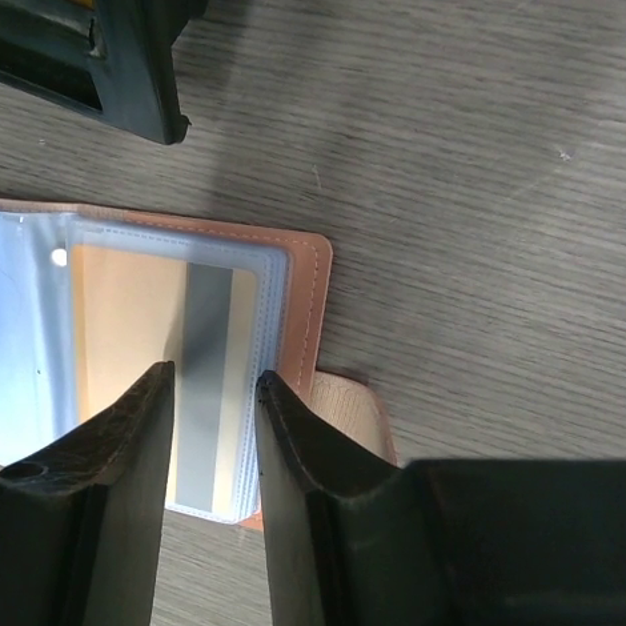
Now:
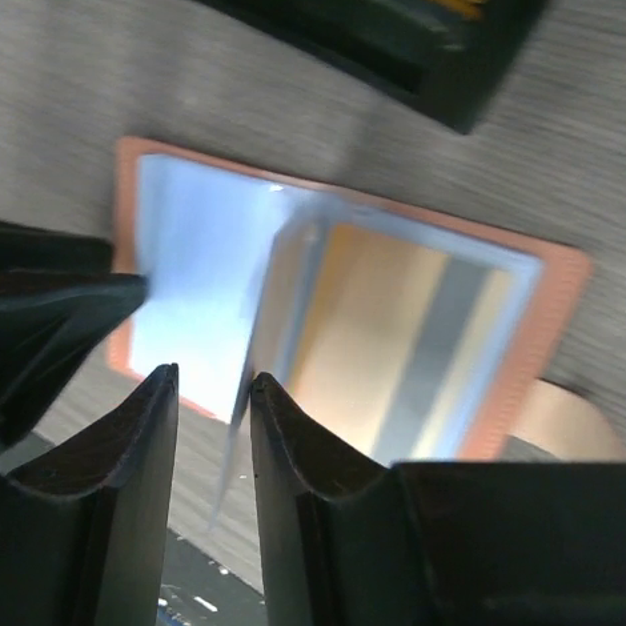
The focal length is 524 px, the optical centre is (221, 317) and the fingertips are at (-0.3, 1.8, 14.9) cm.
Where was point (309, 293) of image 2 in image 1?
[72, 326]
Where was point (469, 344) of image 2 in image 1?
[239, 349]
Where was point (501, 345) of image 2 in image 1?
[270, 346]
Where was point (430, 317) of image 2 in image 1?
[192, 330]
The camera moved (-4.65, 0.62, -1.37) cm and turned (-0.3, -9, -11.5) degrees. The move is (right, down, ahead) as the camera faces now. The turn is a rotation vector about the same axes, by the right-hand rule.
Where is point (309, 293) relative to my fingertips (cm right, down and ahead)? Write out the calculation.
In image 1: (72, 326)
Lens distortion: small
With the camera's turn undone = (72, 326) rotated by (0.3, 9, 11.5) degrees = (159, 302)
Parallax in x = 159 - 309 = -150 px
Pixels from centre = 159 - 221 = -62 px
Depth = (focal length · move right - pixels from centre · move ahead) / parallax = (524 · (-4.65) - (-62) · (-1.37)) / (-150) = (-2436.6 - 84.94) / (-150) = -2521.54 / (-150) = 16.8 cm
Right of the camera = (x - centre x) · depth / focal length = (309 - 221) · 16.8 / 524 = 2.8 cm
Down from the camera = (y - centre y) · depth / focal length = (293 - 317) · 16.8 / 524 = -0.8 cm
From the fingertips = (right, down, depth) - fingertips = (2.8, -0.8, 16.8) - (-0.3, 1.8, 14.9) = (3.1, -2.6, 1.9) cm
If I closed now, would that point be between the fingertips? no
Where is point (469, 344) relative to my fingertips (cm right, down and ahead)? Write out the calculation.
In image 1: (239, 349)
Lens distortion: small
With the camera's turn undone = (239, 349) rotated by (0.3, 9, 11.5) degrees = (315, 358)
Parallax in x = 315 - 469 = -154 px
Pixels from centre = 315 - 221 = 94 px
Depth = (focal length · move right - pixels from centre · move ahead) / parallax = (524 · (-4.65) - 94 · (-1.37)) / (-154) = (-2436.6 - (-128.78)) / (-154) = -2307.82 / (-154) = 15.0 cm
Right of the camera = (x - centre x) · depth / focal length = (469 - 221) · 15.0 / 524 = 7.1 cm
Down from the camera = (y - centre y) · depth / focal length = (344 - 317) · 15.0 / 524 = 0.8 cm
From the fingertips = (right, down, depth) - fingertips = (7.1, 0.8, 15.0) - (-0.3, 1.8, 14.9) = (7.4, -1.0, 0.1) cm
If I closed now, would that point be between the fingertips? no
